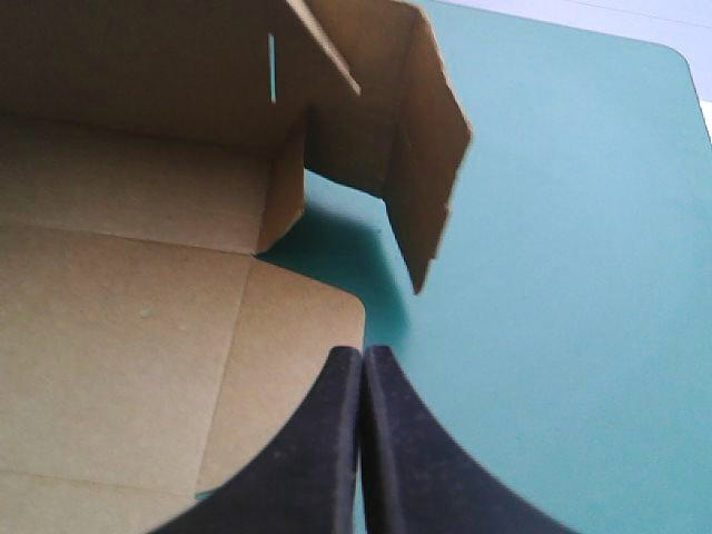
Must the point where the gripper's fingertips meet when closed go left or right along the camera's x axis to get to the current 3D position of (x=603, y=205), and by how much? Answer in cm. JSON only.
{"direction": "right", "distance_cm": 20.1}

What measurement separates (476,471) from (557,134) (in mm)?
472

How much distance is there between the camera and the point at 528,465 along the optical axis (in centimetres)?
32.3

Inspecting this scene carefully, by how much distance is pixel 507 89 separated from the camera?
20.79 inches

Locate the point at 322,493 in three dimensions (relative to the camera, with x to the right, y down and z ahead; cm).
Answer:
(-0.4, 3.1, 6.7)

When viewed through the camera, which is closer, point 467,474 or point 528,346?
point 467,474

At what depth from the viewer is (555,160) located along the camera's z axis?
18.75 inches

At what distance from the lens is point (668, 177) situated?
0.479 m

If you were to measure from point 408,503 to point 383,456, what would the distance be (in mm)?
13

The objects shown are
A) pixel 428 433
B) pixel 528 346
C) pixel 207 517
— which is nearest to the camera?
pixel 207 517

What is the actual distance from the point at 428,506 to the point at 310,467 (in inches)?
0.68

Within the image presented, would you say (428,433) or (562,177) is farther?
(562,177)

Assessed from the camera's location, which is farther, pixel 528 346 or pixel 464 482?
pixel 528 346

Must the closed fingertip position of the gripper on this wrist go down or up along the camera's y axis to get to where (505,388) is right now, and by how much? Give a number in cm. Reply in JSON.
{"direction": "down", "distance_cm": 6.1}

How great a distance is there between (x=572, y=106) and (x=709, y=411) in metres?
0.291

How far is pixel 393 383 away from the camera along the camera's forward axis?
0.101 metres

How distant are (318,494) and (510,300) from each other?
0.341 meters

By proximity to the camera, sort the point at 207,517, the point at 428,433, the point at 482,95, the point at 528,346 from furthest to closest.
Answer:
the point at 482,95, the point at 528,346, the point at 428,433, the point at 207,517

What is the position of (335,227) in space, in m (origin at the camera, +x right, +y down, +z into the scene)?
(-0.015, -0.010, 0.413)

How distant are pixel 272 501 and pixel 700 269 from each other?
448 mm

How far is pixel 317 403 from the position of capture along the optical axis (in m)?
0.092

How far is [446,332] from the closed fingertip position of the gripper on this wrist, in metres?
0.254

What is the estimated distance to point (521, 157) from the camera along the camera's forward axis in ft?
1.557

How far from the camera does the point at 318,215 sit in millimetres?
418

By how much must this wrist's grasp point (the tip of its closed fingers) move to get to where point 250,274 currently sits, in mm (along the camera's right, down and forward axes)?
(-73, -9, 254)

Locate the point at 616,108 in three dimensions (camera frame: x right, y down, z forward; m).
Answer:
(0.250, -0.127, 0.529)

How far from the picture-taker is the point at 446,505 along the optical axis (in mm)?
65
